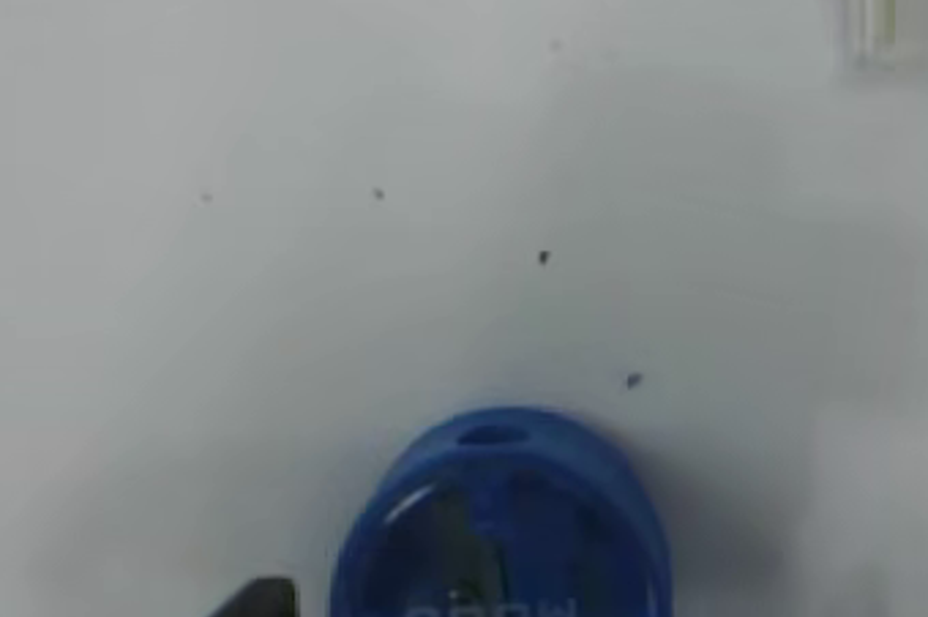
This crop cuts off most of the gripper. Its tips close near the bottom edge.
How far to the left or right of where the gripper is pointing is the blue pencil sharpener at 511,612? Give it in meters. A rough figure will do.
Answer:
0.01 meters to the left
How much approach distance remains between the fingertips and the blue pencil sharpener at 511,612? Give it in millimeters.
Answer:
14 millimeters
